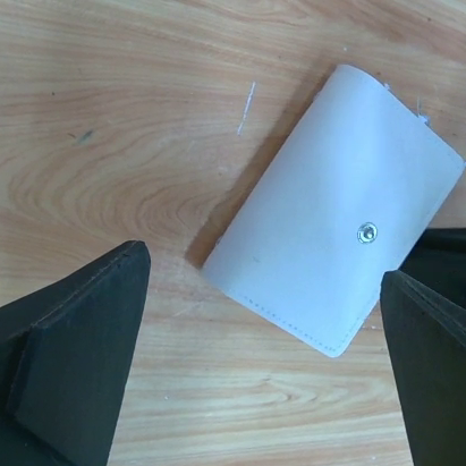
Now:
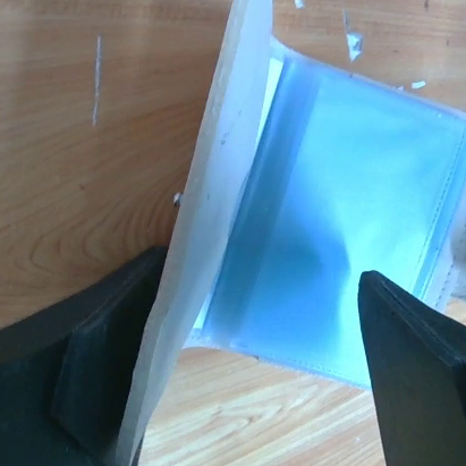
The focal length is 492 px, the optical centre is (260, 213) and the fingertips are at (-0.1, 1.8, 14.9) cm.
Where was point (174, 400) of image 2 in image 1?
[237, 354]
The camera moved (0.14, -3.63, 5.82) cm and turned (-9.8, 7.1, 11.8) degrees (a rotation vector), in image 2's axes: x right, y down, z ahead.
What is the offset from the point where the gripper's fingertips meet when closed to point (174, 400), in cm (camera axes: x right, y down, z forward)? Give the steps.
Same point in image 1: (237, 354)
Lens distortion: small
With the camera's turn undone = (237, 354) rotated by (9.8, -7.1, -11.8) degrees = (198, 276)
Parallax in y = 276 − 400 = -124 px
Pixels from centre = 276 − 213 = 63 px
Depth = (focal length × move down − pixels from centre × move ahead) / parallax = (492 × (-3.63) − 63 × 5.82) / (-124) = (-1785.96 − 366.66) / (-124) = -2152.62 / (-124) = 17.4 cm
Right of the camera = (x − centre x) × depth / focal length = (174 − 260) × 17.4 / 492 = -3.0 cm
Down from the camera = (y − centre y) × depth / focal length = (400 − 213) × 17.4 / 492 = 6.6 cm
Offset = (right, down, depth) − fingertips = (-3.0, 6.6, 17.4) − (-0.1, 1.8, 14.9) = (-2.9, 4.8, 2.5) cm
Would closing now pinch that exact spot? no
